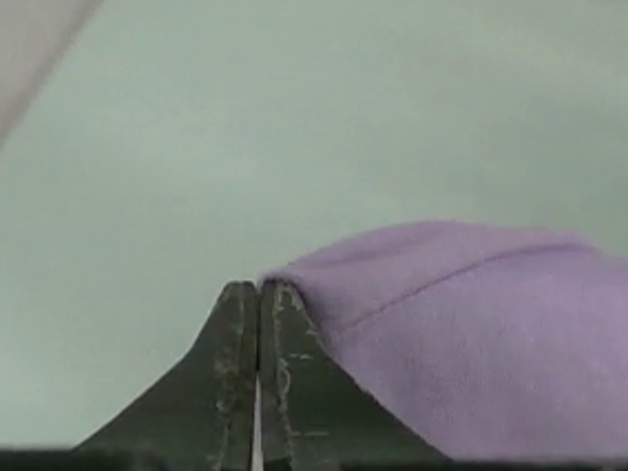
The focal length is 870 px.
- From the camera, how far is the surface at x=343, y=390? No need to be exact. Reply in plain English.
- The surface at x=343, y=390 sits 10 cm from the camera.
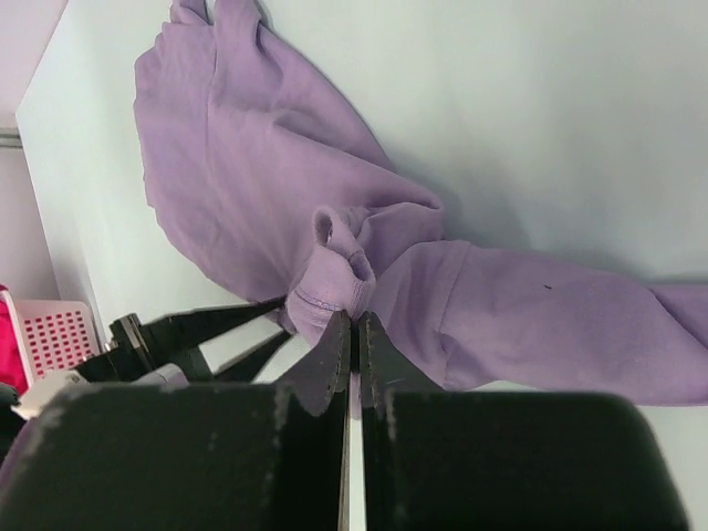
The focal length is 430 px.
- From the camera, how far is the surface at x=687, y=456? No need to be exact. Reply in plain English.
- The surface at x=687, y=456 sits 20 cm from the camera.
